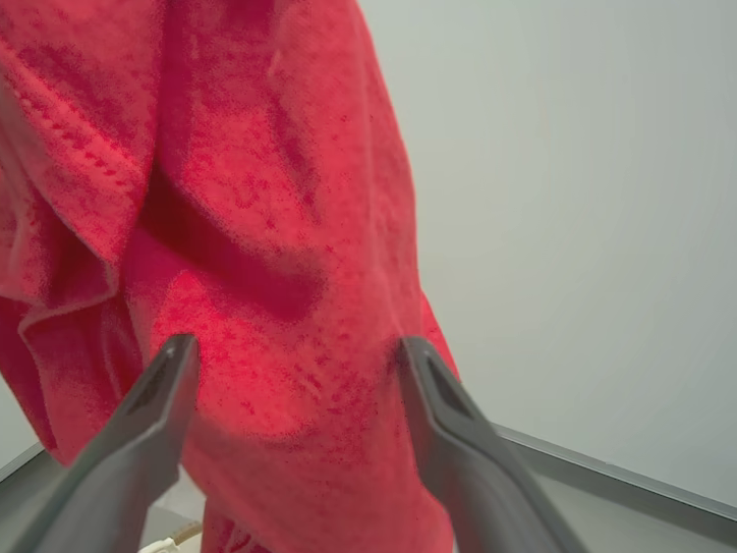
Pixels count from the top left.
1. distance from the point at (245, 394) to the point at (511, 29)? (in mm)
Looks like 520 millimetres.
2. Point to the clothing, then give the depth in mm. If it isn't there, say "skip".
(238, 250), 108 millimetres
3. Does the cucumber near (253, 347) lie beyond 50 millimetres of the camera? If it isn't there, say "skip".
skip
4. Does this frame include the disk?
no
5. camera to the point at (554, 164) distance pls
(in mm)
I'd say 562 millimetres.
